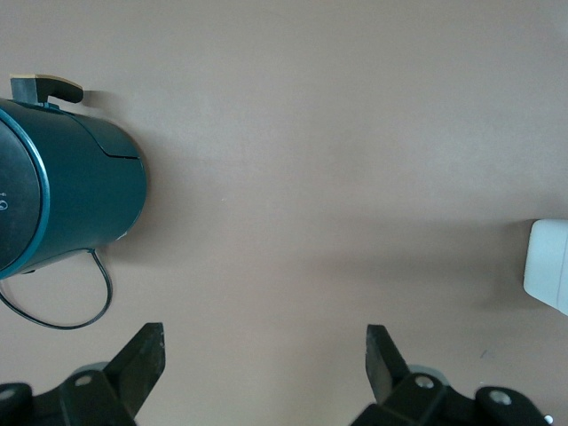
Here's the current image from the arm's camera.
What's the difference between how far pixel (240, 356) is and how far pixel (84, 376) is from the camera? Measure in inches. Answer in a sentence.
Answer: Pixel (240, 356) is farther by 21.8 inches.
Tell me the distance from the camera to pixel (196, 91). Measure in inches. Tell me briefly.
Answer: 23.6 inches or so.
How far is pixel (350, 294) from me, looking through this camera? Measure in inches. Tell me briefly.
Answer: 25.1 inches or so.
